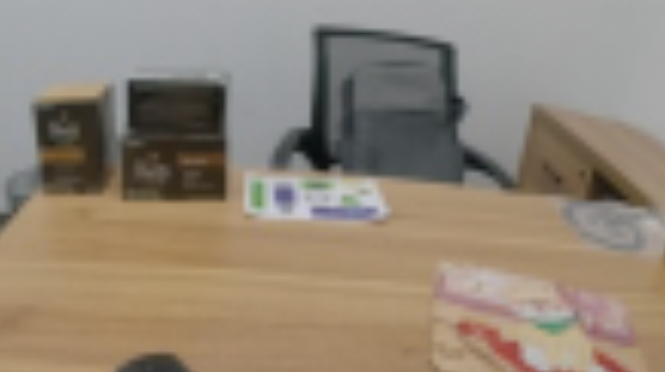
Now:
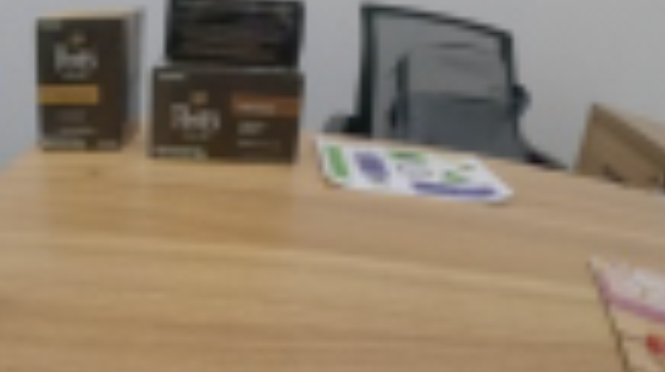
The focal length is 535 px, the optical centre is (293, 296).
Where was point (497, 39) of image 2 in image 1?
[439, 52]
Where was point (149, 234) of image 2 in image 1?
[119, 261]
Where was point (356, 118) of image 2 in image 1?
[310, 132]
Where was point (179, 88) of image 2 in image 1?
[140, 150]
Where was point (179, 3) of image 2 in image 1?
[136, 87]
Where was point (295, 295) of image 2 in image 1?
[206, 299]
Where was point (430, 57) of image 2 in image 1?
[373, 75]
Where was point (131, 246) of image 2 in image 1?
[107, 270]
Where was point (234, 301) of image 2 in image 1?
[168, 304]
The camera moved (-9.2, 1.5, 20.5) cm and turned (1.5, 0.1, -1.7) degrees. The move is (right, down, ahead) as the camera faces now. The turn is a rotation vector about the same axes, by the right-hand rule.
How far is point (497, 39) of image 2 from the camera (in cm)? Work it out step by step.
Match in image 1: (439, 52)
Lens distortion: too large to triangulate
Depth by eye ≈ 122.1 cm
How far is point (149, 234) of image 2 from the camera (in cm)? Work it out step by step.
Match in image 1: (119, 261)
Lens distortion: too large to triangulate
Depth by eye ≈ 38.6 cm
